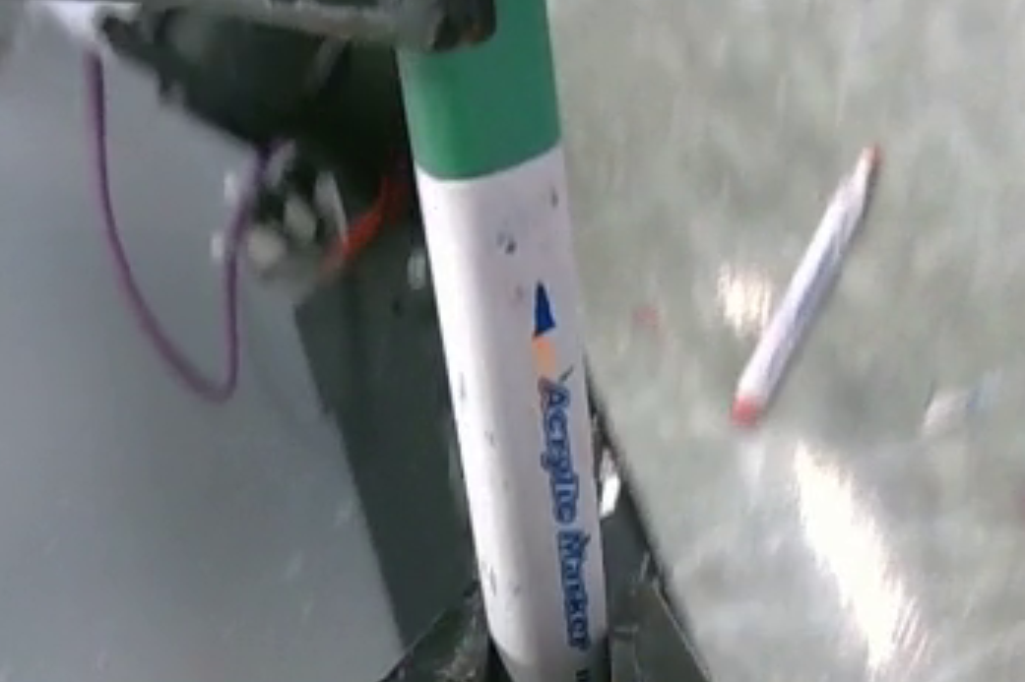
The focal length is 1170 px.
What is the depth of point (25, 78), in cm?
72.5
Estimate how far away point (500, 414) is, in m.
0.106
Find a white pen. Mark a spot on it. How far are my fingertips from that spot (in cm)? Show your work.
Where the fingertips would meet: pixel (559, 605), depth ≈ 14.9 cm
White pen: pixel (810, 281), depth ≈ 43.1 cm
Ahead = object depth - fingertip depth = 43.1 - 14.9 = 28.2 cm
Right of the fingertips ≈ 8.3 cm
Down from the fingertips ≈ -8.5 cm
Straight-line distance = √(ahead² + right² + down²) = √(28.2² + 8.3² + (-8.5)²) = 30.6 cm
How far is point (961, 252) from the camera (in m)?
0.411
